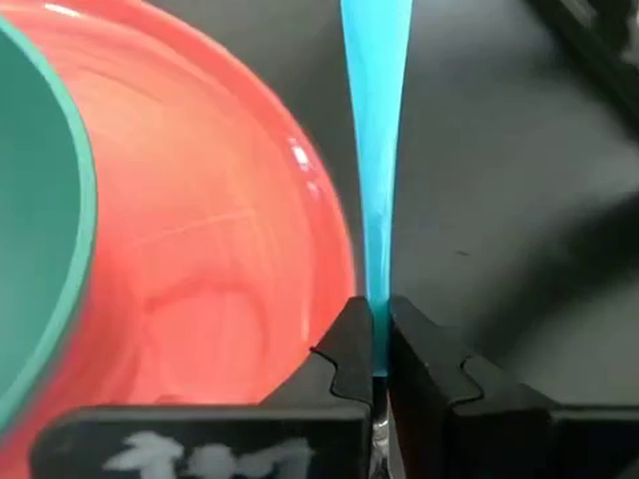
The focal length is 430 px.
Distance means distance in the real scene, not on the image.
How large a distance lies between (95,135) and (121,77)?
3.0 cm

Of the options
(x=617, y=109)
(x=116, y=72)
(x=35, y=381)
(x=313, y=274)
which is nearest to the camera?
(x=35, y=381)

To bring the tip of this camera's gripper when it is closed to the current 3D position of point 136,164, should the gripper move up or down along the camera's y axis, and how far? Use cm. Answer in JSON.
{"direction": "up", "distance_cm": 5.1}

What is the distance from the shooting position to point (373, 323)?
88 mm

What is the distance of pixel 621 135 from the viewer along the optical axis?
0.302 m

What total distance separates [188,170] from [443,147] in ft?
0.483

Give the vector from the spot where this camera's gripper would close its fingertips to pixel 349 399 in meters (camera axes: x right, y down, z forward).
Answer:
(-0.011, 0.003, -0.052)

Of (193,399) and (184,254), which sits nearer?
(193,399)

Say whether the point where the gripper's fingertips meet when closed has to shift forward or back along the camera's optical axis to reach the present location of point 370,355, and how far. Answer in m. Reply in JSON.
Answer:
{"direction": "back", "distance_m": 0.037}

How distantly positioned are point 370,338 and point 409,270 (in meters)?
0.135

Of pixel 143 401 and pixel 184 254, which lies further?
pixel 184 254

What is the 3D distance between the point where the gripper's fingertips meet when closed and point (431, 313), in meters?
0.103

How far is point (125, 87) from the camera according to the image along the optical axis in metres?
0.192

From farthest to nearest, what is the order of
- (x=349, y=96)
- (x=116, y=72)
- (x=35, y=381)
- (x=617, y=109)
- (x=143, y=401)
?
(x=617, y=109), (x=349, y=96), (x=116, y=72), (x=143, y=401), (x=35, y=381)

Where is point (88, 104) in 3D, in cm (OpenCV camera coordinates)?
(-10.0, -5.9, 18.8)

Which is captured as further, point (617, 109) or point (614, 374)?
point (617, 109)

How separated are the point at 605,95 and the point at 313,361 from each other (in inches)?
14.10

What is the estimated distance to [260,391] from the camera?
6.11 inches

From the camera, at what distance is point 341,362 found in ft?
0.223

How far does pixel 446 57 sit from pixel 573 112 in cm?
10.3

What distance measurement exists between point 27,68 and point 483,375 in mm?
135

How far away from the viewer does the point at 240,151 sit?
190 millimetres

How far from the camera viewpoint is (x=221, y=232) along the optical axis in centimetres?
17.8

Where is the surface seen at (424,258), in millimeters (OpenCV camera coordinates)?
(53, 10, 214)

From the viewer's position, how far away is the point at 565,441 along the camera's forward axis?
33 mm

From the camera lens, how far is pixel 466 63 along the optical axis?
0.939 feet

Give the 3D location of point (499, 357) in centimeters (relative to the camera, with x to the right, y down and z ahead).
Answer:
(8.8, 5.7, 20.2)
